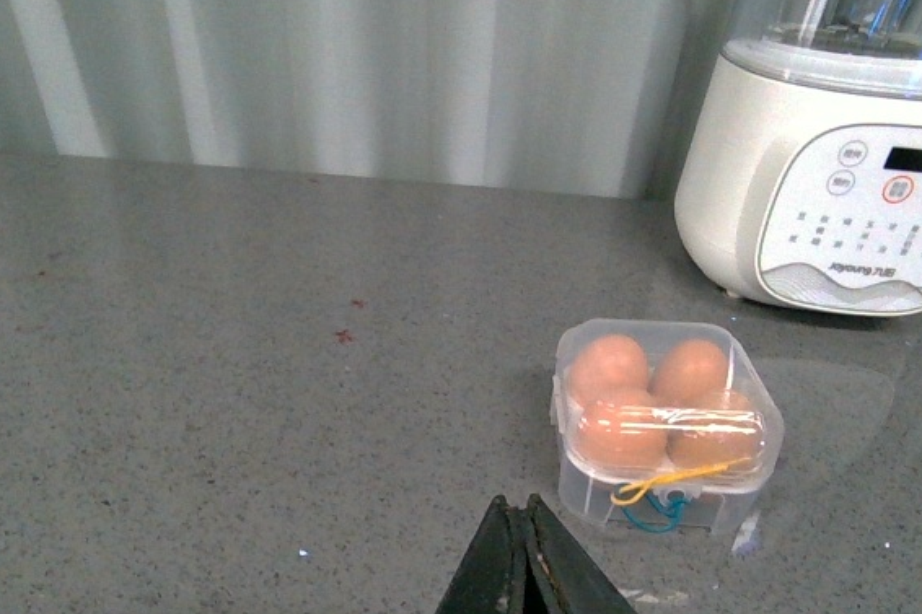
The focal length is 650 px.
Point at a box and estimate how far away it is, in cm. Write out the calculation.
Pixel: (662, 404)
Endpoints: (552, 421), (783, 432)
Apparent size = √((783 − 552)² + (432 − 421)²) = 231 px
Real size ≈ 10.4 cm
Distance from the camera = focal length × real size / apparent size = 650 × 10.4 / 231 = 29.3 cm
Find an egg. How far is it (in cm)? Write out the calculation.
Pixel: (610, 364)
Endpoints: (565, 379), (645, 356)
Apparent size = √((645 − 565)² + (379 − 356)²) = 83 px
Real size ≈ 4.5 cm
Distance from the camera = focal length × real size / apparent size = 650 × 4.5 / 83 = 35.2 cm
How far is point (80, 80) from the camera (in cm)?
69.3
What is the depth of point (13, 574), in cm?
27.3
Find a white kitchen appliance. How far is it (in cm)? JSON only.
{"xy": [825, 201], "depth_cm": 43.4}
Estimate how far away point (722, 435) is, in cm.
28.7
